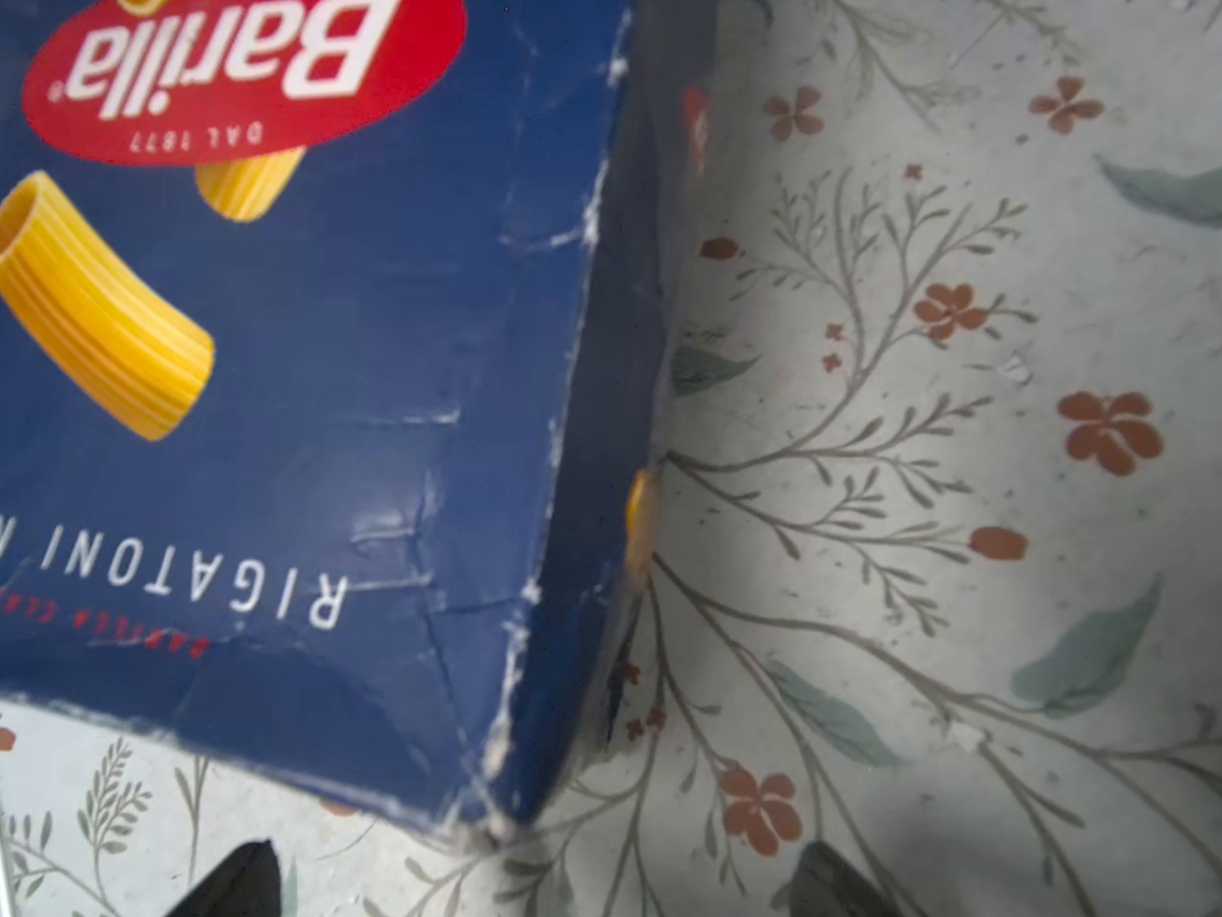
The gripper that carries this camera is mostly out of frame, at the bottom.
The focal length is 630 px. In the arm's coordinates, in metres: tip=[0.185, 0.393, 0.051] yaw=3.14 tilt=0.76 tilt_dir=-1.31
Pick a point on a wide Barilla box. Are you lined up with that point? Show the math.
Wide Barilla box: pixel (219, 482)
Where the gripper would land if lowered vertically: (573, 827)
Offset right in the picture ≈ -0.036 m
Offset up in the picture ≈ 0.051 m
Picture right, in the arm's axes = (cos(yaw), sin(yaw)) = (cos(3.14), sin(3.14)) = (-1.000, 0.002)
Picture up, in the arm's axes = (-sin(yaw), cos(yaw)) = (-0.002, -1.000)
Move = offset right · picture right + offset up · picture up = -0.036 · (-1.000, 0.002) + 0.051 · (-0.002, -1.000) = (0.036, -0.051) m
Goal = tip + move = (0.185, 0.393) + (0.036, -0.051) = (0.221, 0.342) m
Distance to move = √(0.036² + (-0.051)²) = 0.062 m
Lined up (within 0.02 m)? 0.062 ≥ 0.02, so no
